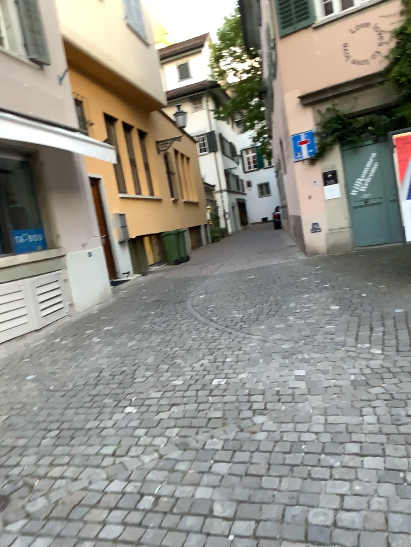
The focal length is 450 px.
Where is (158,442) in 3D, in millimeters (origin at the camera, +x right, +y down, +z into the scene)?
(-285, 1082, 2801)

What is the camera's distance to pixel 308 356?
3.94m

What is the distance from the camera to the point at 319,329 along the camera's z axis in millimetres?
4660

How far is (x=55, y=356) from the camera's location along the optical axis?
4.82 m

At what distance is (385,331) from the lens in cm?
428

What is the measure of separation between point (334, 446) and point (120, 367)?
2332 mm

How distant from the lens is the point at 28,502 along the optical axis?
2377 millimetres

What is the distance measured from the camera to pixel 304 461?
7.86ft

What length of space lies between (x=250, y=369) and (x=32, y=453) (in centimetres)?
178

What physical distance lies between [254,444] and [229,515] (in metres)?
0.61

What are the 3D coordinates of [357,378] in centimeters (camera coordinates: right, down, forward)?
(113, 82, 334)

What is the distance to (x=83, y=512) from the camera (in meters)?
2.20

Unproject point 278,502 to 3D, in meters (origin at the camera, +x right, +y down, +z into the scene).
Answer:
(0.34, 1.09, 2.10)

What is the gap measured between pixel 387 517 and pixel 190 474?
98cm

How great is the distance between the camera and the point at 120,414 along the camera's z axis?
326 centimetres

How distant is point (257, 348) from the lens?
437 centimetres
